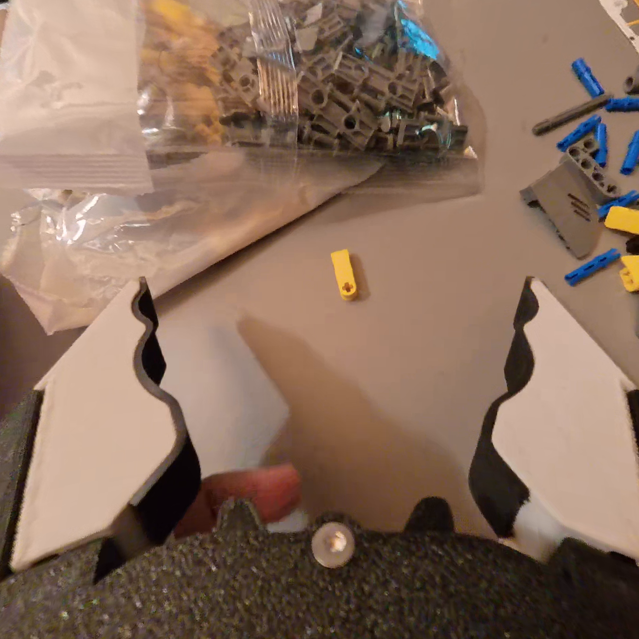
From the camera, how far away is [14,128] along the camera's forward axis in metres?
0.128

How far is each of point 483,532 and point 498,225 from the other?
0.419 feet

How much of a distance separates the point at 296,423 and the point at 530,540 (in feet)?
0.349

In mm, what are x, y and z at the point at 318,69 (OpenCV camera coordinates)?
(0, -106, 154)

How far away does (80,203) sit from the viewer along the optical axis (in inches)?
6.61

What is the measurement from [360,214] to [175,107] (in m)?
0.090

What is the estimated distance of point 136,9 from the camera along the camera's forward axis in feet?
0.450

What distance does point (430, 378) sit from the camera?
0.510ft

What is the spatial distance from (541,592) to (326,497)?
110mm

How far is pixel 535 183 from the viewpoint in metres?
0.159

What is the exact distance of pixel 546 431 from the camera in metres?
0.071

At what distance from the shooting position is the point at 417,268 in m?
0.170

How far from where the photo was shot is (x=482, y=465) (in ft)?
0.241

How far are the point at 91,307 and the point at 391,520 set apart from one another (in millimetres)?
152

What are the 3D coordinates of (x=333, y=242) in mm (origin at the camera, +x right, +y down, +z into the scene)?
(8, -38, 180)

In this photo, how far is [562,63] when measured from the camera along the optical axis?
189mm

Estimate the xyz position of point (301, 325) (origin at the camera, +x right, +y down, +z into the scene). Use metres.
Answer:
(-0.007, 0.002, 0.171)
